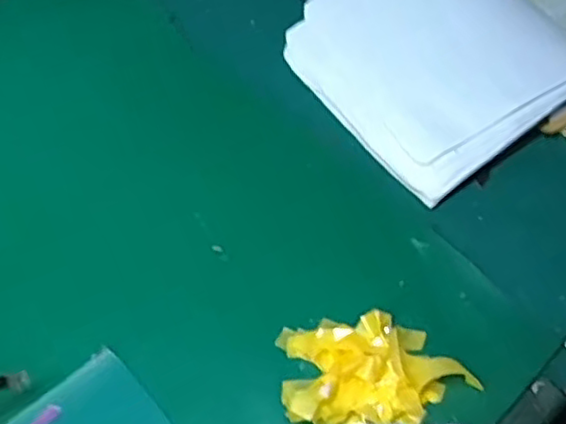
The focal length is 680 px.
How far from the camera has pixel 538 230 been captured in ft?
1.724

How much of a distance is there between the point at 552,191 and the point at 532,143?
50 millimetres

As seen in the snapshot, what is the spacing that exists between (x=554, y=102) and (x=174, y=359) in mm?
368

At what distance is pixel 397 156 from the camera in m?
0.561

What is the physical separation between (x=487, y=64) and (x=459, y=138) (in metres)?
0.069

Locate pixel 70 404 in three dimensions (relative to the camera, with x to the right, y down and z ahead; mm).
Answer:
(-141, 129, 485)

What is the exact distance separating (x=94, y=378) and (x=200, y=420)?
7.9cm

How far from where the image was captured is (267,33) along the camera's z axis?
0.652m

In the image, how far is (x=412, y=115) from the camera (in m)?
0.568

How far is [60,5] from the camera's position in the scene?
69.8 centimetres

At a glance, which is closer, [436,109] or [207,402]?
[207,402]

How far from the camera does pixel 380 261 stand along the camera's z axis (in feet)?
1.722

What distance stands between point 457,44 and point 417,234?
0.168 m

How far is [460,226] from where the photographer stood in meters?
0.539

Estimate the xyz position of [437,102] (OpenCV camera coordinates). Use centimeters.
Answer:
(13.2, -9.3, 56.3)

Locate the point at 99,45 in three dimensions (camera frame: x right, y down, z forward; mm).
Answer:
(-176, -162, 668)

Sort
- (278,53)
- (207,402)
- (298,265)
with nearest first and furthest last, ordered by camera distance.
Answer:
(207,402)
(298,265)
(278,53)

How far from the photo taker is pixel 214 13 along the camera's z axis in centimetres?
67.7

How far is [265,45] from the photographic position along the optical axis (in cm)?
64.6

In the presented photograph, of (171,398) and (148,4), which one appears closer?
(171,398)

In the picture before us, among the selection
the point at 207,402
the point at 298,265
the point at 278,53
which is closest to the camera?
the point at 207,402

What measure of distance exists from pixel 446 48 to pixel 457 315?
226 mm
